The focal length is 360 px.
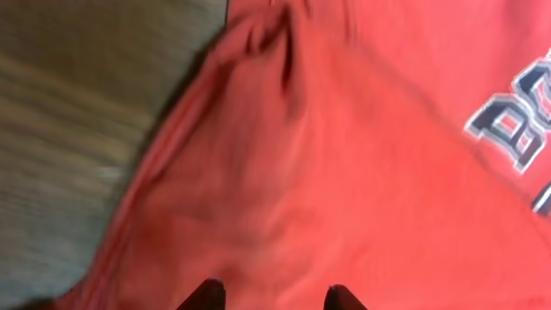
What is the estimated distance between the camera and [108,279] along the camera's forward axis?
13.0 cm

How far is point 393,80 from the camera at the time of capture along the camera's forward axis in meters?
0.146

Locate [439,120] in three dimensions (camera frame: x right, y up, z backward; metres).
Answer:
(0.070, 0.015, -0.154)

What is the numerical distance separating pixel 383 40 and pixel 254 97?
0.183 feet

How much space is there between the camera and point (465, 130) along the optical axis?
15.9 centimetres

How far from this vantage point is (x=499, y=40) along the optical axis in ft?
0.507

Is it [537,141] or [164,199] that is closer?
[164,199]

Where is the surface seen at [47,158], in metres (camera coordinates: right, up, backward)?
(-0.076, -0.001, -0.120)

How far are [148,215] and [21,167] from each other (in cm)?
4.3

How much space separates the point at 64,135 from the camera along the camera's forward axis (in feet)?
0.394

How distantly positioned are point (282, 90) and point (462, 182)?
94 mm

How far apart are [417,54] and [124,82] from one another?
0.111 m

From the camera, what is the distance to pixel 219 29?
0.126 m

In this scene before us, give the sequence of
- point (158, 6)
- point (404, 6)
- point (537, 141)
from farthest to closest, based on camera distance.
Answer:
point (537, 141)
point (404, 6)
point (158, 6)

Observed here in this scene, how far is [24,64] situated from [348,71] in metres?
0.109

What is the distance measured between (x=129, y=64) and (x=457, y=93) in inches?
5.13

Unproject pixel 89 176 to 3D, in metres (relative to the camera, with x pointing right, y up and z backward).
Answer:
(-0.064, -0.007, -0.124)

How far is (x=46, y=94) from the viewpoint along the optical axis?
117 millimetres

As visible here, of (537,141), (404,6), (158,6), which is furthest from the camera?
(537,141)

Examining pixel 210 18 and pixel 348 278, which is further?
pixel 348 278

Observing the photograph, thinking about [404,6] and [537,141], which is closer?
[404,6]

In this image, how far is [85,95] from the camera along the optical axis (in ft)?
0.392

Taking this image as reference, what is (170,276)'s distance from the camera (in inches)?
5.32
